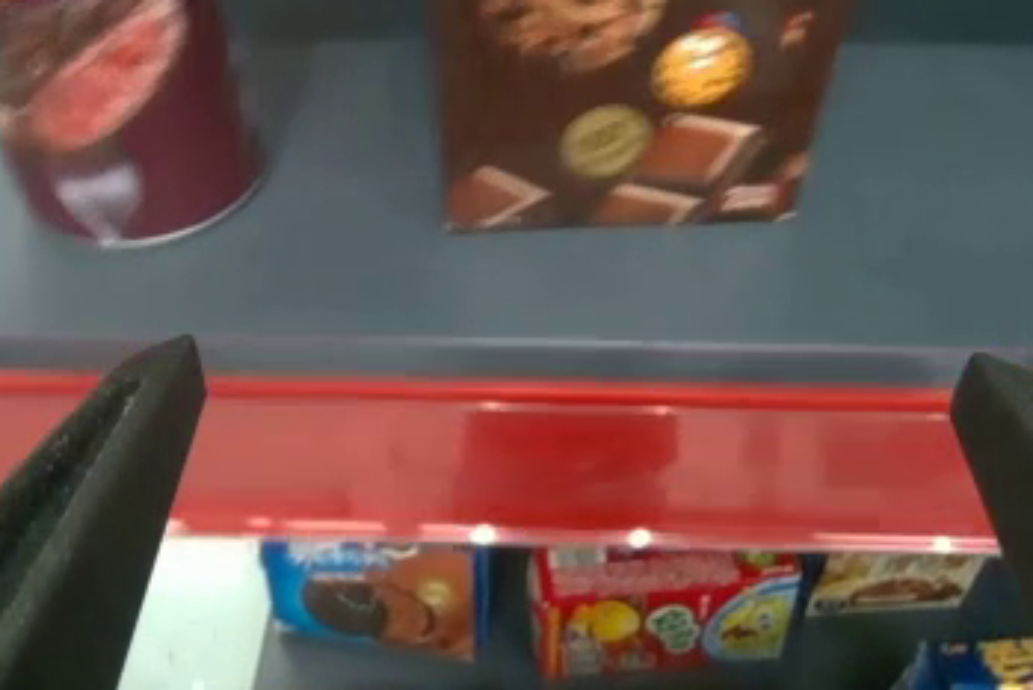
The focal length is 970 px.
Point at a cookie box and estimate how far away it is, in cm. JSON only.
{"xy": [634, 54], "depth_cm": 20.5}
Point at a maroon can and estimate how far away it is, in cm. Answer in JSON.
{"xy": [102, 54], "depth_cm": 20.0}
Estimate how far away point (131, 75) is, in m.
0.207
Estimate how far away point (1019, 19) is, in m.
0.304
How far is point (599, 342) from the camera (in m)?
0.214
